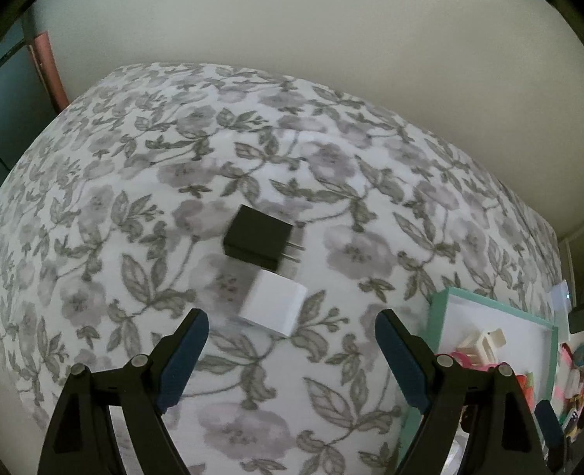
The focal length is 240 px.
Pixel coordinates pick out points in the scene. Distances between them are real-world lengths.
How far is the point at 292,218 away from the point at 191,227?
0.102 metres

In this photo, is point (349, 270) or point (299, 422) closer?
point (299, 422)

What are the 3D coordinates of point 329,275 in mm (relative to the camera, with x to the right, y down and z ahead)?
(34, 35, 214)

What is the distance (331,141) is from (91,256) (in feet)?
1.072

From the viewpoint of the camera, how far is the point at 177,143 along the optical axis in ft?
0.912

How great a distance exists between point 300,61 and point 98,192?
0.409 m

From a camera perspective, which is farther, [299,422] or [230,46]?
[230,46]

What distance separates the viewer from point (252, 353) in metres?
0.178

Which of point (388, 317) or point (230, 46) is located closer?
point (388, 317)

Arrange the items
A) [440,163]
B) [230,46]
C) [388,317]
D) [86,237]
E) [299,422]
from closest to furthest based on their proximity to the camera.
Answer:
1. [388,317]
2. [299,422]
3. [86,237]
4. [440,163]
5. [230,46]

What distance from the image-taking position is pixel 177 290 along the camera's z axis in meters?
0.195

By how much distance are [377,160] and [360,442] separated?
1.044ft

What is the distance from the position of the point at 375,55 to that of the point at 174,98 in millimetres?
358

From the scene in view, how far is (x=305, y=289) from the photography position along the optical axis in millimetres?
184

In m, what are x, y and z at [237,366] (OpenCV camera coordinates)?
(-0.045, 0.105, 0.171)

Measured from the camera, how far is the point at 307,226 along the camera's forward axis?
0.235 meters

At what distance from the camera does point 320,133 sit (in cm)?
30.1

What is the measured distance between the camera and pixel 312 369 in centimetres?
17.6

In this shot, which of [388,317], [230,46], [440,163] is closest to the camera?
[388,317]

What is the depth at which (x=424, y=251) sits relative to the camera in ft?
0.767

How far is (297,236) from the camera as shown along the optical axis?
0.229 metres

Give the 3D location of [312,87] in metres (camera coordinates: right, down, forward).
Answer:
(0.037, -0.267, 0.364)

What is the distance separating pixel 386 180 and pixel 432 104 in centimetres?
22.9
